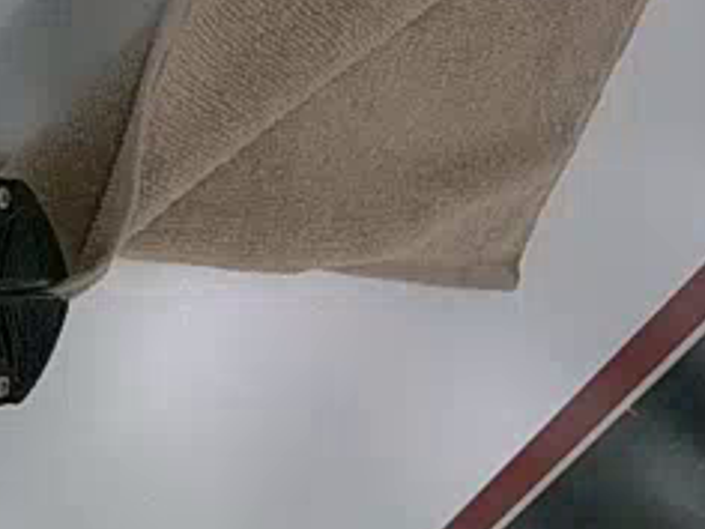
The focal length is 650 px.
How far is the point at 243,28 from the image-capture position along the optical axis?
218mm

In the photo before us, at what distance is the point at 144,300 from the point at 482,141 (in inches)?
6.55

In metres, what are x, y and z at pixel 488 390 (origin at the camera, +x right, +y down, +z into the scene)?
(0.091, 0.086, 0.451)

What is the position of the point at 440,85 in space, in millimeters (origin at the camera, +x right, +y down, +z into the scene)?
(36, -75, 279)

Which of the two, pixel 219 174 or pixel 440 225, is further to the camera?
pixel 440 225

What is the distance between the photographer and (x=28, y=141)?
8.11 inches

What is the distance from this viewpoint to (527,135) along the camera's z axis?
1.042 ft

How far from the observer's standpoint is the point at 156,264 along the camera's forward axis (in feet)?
0.848

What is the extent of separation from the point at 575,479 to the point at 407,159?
125.54 inches

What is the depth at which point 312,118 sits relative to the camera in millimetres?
258

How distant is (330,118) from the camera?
0.262 metres

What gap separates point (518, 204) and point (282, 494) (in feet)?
0.729

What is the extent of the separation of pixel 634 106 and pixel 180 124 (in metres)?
0.250

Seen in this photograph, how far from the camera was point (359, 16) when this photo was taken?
23.3 cm

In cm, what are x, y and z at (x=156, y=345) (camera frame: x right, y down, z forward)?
(-8.7, 3.6, 28.1)

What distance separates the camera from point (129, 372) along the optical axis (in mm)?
281

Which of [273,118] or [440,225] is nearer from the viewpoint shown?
[273,118]

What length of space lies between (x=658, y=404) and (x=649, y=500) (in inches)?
46.66

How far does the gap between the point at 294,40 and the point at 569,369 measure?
0.356 meters

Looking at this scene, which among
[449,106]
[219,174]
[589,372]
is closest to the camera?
[219,174]

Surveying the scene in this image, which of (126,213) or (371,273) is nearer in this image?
(126,213)

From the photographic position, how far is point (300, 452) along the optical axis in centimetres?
38.1

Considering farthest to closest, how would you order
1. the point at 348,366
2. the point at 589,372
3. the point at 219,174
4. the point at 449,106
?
the point at 589,372, the point at 348,366, the point at 449,106, the point at 219,174
